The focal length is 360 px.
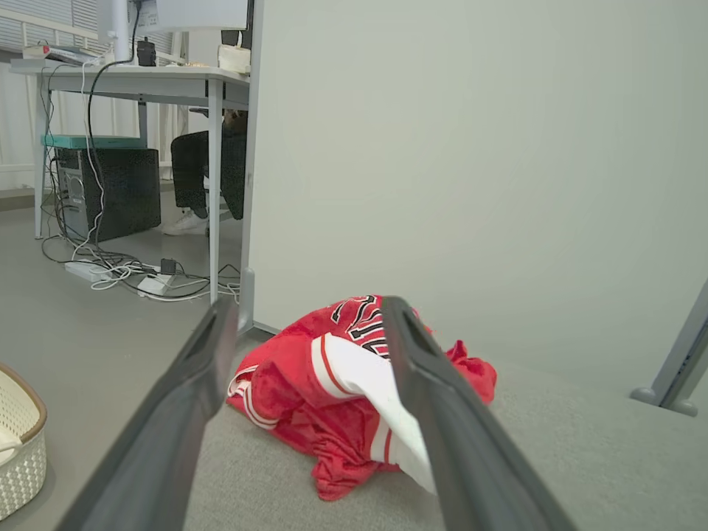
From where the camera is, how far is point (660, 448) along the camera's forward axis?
1.213 feet

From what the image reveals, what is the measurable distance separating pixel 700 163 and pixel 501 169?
0.308 meters

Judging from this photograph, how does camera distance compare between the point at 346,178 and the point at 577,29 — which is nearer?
the point at 577,29

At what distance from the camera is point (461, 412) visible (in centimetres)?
7.2

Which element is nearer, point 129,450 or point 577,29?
point 129,450

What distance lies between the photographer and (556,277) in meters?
0.760

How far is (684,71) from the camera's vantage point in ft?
1.990

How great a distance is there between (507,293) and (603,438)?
0.453 meters

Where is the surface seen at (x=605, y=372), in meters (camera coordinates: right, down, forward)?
(0.500, 0.213, 0.773)

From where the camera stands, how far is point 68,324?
1.023 m

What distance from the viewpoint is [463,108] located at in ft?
2.395

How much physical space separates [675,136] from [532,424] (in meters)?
0.585

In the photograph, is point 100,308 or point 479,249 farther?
point 100,308

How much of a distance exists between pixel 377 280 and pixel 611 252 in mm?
462

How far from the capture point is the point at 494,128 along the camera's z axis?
72.4 centimetres

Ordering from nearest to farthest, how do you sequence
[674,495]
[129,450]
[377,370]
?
[129,450]
[377,370]
[674,495]

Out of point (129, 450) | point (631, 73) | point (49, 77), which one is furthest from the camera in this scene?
point (49, 77)

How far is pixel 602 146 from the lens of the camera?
2.216ft

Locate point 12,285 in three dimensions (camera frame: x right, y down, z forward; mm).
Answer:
(-1167, 69, 1111)

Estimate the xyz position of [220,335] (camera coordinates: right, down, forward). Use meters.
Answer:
(-0.033, 0.018, 0.088)

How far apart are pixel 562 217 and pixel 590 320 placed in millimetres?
213

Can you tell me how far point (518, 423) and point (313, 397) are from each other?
0.213 m

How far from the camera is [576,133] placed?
2.242 feet
